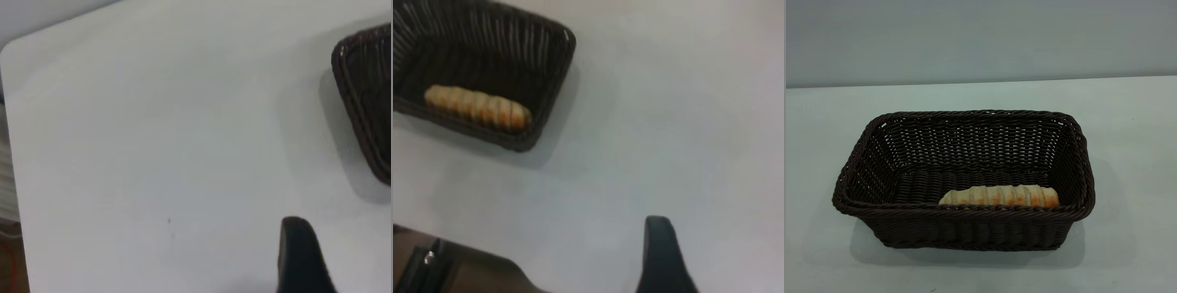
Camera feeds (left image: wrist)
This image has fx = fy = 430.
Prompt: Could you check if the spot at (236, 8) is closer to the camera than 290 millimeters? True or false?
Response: false

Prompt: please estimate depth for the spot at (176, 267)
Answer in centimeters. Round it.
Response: around 57 centimeters

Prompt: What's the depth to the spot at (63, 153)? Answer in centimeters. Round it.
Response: around 65 centimeters

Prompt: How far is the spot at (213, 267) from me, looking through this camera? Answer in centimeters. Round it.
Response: around 56 centimeters

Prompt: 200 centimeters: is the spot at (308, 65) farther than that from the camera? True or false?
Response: false

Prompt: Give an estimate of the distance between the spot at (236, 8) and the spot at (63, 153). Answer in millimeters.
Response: around 339 millimeters

